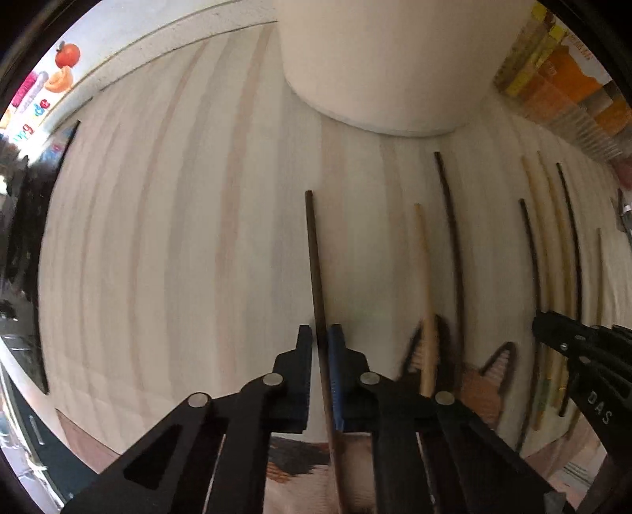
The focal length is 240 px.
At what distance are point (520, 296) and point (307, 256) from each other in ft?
0.470

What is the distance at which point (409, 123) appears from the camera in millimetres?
124

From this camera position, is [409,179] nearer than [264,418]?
No

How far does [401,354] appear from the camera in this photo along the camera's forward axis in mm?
122

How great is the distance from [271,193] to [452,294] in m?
0.119

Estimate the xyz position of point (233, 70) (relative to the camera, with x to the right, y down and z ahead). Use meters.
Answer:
(-0.071, -0.166, 0.145)

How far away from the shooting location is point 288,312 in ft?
0.418

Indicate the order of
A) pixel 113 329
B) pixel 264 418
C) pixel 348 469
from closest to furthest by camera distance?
pixel 264 418, pixel 348 469, pixel 113 329

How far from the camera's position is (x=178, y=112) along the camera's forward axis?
0.145 meters

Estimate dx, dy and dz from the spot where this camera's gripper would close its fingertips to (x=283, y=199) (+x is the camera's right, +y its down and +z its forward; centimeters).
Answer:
(-1.9, -7.3, 0.2)

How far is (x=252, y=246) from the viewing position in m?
0.131

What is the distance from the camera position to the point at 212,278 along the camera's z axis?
131 mm

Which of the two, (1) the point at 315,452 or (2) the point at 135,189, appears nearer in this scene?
(1) the point at 315,452

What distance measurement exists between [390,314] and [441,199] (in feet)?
0.243

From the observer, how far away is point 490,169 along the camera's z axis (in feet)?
0.413

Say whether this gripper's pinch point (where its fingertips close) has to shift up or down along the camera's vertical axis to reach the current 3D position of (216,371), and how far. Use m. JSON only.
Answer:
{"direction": "down", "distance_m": 0.027}

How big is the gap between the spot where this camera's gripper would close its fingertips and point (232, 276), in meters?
0.056

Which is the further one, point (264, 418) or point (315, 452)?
point (315, 452)

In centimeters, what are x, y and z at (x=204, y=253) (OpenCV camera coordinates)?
(-6.7, -0.8, 13.3)

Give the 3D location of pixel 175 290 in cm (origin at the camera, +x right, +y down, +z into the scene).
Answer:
(-8.9, 1.5, 13.3)

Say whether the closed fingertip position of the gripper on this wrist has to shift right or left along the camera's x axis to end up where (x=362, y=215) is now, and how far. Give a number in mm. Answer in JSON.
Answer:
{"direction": "right", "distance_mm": 25}

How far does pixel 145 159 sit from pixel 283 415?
198mm

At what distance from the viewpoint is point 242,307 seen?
5.08 inches

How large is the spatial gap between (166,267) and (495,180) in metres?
0.227

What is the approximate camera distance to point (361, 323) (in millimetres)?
124

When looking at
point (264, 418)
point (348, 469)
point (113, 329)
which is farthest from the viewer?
point (113, 329)

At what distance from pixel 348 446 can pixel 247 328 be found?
0.095 metres
